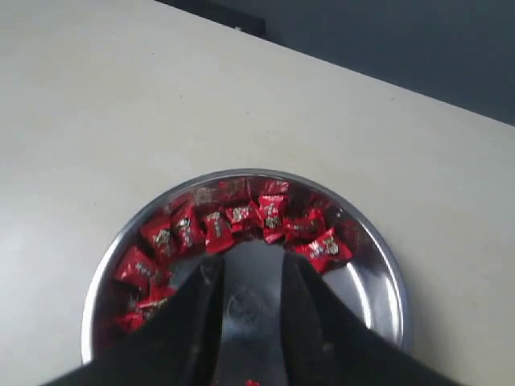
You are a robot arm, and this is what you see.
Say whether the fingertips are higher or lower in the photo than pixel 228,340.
higher
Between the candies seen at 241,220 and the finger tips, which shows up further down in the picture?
the finger tips
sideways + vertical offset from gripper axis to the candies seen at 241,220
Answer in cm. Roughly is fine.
left by 1 cm and down by 9 cm
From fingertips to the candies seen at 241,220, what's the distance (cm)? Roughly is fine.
23 cm
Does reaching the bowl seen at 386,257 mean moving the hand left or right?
right
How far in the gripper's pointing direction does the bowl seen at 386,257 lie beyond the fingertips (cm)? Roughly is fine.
16 cm
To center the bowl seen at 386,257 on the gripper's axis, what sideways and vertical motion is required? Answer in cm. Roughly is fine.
right by 10 cm and down by 9 cm
